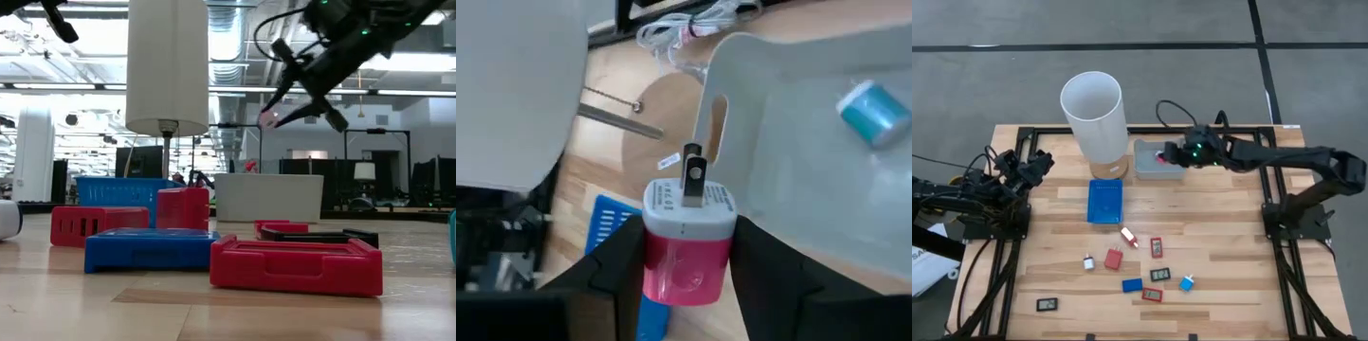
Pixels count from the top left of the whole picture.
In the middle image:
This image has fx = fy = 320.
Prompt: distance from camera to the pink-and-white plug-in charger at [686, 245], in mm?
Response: 90

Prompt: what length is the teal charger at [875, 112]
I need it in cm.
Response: 4.4

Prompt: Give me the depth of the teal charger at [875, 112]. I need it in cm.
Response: 20.5

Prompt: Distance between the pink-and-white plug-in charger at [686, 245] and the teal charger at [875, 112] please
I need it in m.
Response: 0.188

